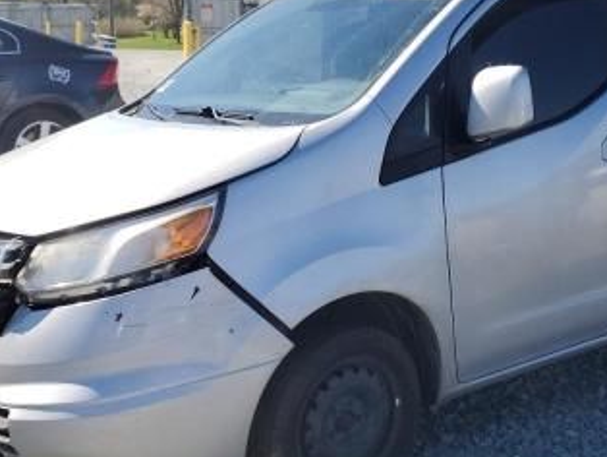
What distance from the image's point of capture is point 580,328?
392 centimetres

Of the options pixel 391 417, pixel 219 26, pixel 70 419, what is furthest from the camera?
pixel 219 26

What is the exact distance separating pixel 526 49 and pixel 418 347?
4.05 feet

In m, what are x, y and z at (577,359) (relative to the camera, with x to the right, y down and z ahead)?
(1.38, 0.66, 4.83)

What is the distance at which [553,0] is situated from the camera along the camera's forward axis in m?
3.86

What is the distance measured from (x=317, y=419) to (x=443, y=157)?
39.2 inches

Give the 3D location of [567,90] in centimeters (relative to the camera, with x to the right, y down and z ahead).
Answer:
(104, -54, 376)

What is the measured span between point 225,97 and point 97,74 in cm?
532

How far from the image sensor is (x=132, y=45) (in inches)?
2005

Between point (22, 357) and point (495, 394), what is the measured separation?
7.49ft

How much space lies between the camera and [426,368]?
356 centimetres

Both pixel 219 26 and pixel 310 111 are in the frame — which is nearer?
pixel 310 111

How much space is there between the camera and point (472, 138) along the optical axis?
11.2 feet

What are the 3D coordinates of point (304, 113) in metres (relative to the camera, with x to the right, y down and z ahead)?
(0.01, -0.40, 3.44)

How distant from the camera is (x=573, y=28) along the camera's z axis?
3.87m

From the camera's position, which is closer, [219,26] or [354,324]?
[354,324]

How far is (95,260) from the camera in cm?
296

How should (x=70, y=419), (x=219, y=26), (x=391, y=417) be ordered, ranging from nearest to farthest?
(x=70, y=419), (x=391, y=417), (x=219, y=26)

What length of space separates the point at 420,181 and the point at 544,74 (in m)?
0.78

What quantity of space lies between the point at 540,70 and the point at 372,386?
1.39m

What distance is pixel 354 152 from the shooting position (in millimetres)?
3229

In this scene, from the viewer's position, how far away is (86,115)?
8844mm

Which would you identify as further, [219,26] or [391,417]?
[219,26]
